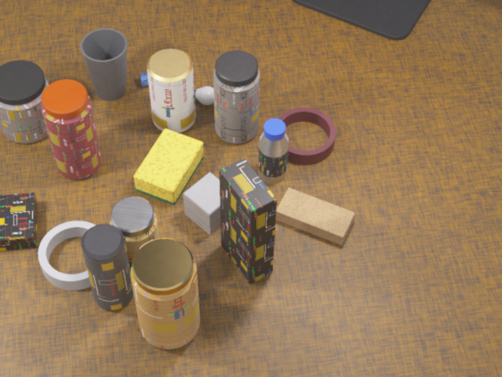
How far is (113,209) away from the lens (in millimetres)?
1200

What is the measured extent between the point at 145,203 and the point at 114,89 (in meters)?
0.296

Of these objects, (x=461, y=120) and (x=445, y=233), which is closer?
(x=445, y=233)

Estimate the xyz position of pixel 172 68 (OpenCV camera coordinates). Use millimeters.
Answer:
(-111, -171, 1336)

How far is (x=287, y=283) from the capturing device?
1.270m

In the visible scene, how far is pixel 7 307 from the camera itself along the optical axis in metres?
1.243

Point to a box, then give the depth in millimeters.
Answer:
(314, 216), 1310 millimeters

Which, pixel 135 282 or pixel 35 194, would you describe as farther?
pixel 35 194

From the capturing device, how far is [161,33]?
60.99 inches

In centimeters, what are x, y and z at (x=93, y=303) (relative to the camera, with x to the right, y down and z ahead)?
(-21.0, 15.3, 124.8)

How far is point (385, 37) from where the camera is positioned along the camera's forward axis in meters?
1.546

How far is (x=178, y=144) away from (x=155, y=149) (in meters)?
0.034

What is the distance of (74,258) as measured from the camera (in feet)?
4.232

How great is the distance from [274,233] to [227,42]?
45.6 centimetres

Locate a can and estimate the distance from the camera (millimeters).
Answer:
[107, 266], 1150 millimeters

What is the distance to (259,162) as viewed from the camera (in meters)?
1.353

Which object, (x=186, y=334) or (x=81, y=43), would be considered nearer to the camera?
(x=186, y=334)

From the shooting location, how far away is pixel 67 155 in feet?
4.324

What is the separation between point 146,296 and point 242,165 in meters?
0.204
